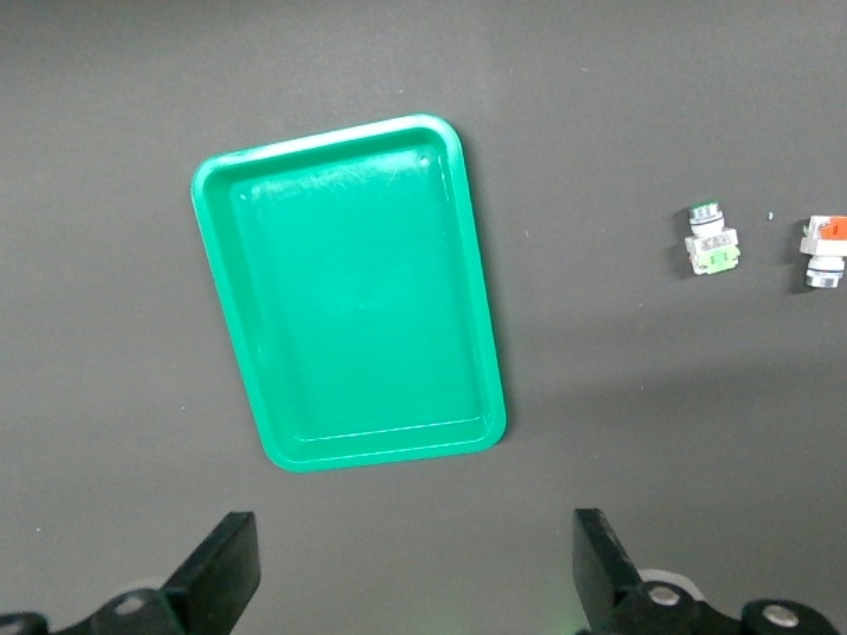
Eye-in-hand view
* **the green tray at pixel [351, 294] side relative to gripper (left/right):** Left
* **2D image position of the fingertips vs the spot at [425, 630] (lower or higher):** Higher
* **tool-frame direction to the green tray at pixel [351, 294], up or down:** Up
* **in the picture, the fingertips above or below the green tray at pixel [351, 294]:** Below
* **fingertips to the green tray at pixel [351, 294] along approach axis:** 0.399 meters
